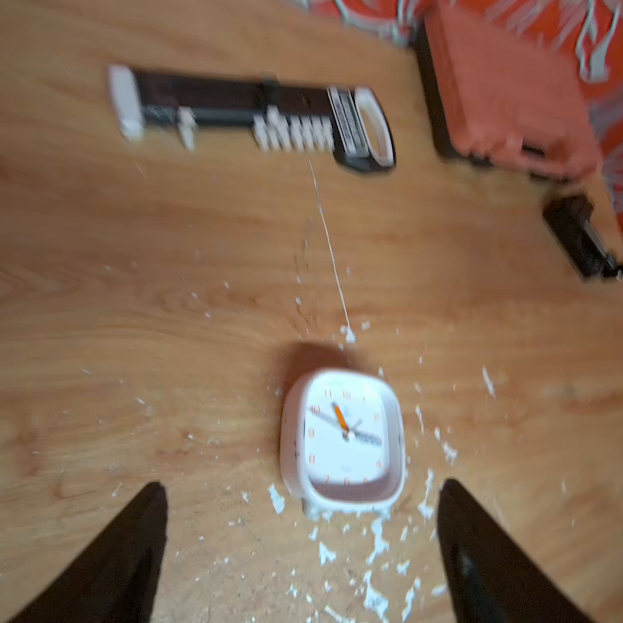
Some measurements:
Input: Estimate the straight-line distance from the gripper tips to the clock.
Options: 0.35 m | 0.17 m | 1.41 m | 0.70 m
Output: 0.17 m
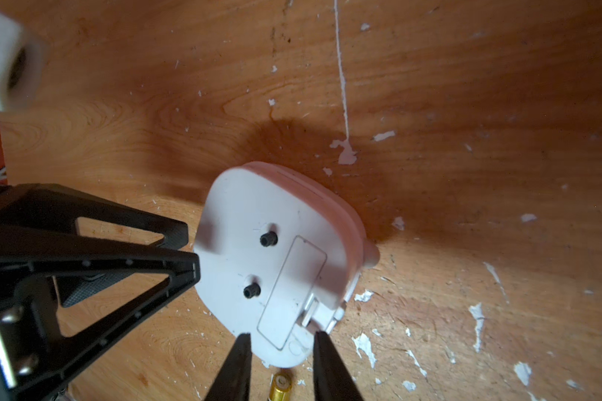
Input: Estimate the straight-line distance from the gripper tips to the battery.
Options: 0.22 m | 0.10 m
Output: 0.10 m
